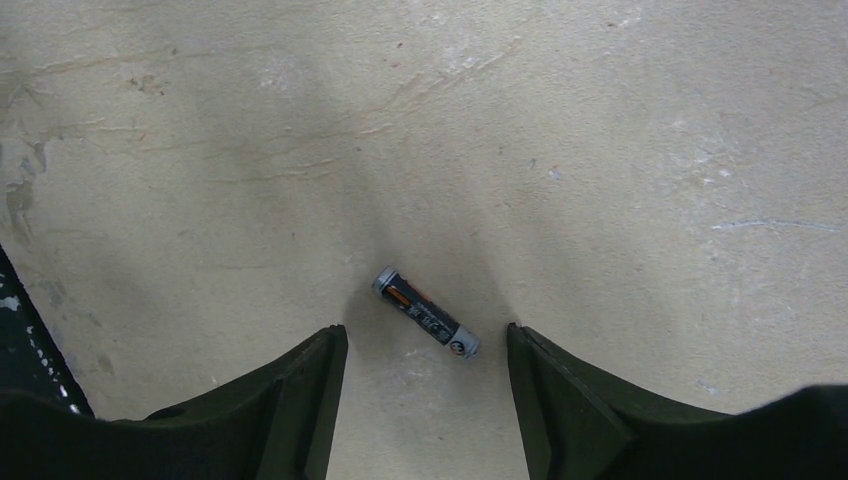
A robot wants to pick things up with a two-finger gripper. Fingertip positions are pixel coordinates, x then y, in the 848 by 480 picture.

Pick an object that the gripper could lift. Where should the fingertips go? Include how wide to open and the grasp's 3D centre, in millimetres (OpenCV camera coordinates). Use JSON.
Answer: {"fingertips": [[405, 346], [453, 271]], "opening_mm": 33, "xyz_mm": [-1, 23, 155]}

